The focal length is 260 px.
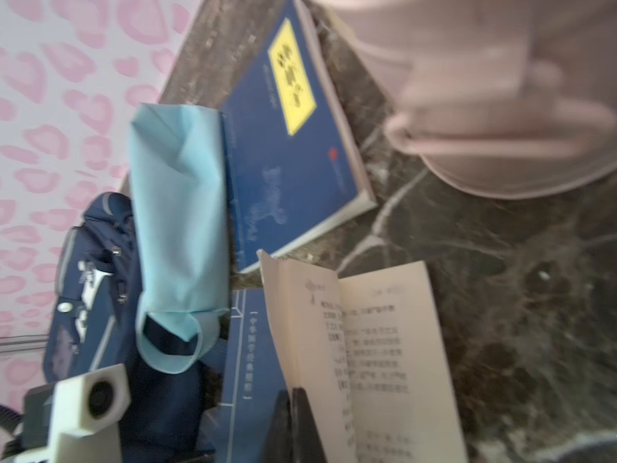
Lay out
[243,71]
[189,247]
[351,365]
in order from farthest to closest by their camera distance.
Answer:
[243,71] > [189,247] > [351,365]

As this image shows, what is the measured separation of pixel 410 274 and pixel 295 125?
0.425 ft

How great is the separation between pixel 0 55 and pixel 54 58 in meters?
0.063

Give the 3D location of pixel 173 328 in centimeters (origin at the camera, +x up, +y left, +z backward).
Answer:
(-7.0, 10.5, -19.2)

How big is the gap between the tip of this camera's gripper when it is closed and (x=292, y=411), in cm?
1.7

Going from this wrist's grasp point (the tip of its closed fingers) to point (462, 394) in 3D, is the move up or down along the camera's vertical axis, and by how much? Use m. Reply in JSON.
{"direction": "down", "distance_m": 0.019}

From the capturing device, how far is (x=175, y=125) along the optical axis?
285 millimetres

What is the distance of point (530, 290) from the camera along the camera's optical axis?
0.117m

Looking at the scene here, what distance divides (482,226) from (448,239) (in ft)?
0.050

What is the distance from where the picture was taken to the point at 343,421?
0.332 feet

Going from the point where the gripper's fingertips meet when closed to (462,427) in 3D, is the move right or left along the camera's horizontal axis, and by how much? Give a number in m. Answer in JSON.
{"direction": "right", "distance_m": 0.077}

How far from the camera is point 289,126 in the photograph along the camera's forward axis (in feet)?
0.670

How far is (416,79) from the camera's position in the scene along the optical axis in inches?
2.31

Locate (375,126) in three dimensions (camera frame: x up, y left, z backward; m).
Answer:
(0.065, -0.043, -0.176)

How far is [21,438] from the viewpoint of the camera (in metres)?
0.137

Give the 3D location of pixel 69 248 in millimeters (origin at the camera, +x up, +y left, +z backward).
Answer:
(-27, 404, -407)

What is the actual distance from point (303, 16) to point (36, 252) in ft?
2.479

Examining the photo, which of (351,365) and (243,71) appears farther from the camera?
(243,71)

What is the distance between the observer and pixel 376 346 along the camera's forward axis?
0.144 meters

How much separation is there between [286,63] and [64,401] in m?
0.265

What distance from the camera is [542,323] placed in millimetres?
114

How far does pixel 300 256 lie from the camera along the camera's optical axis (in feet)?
0.649

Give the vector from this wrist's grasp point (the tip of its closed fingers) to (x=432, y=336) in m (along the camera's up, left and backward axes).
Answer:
(0.003, -0.068, -0.038)

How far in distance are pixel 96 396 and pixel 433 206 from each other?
22.5cm

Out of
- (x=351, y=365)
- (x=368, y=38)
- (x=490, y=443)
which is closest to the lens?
(x=368, y=38)

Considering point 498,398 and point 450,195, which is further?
point 450,195
